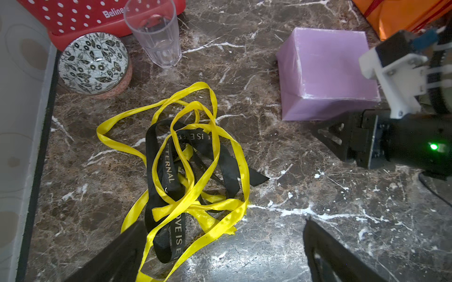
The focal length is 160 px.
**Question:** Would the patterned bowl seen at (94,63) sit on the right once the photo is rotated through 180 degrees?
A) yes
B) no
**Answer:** A)

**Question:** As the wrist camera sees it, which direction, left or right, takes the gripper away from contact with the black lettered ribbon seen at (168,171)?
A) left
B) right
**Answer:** B)

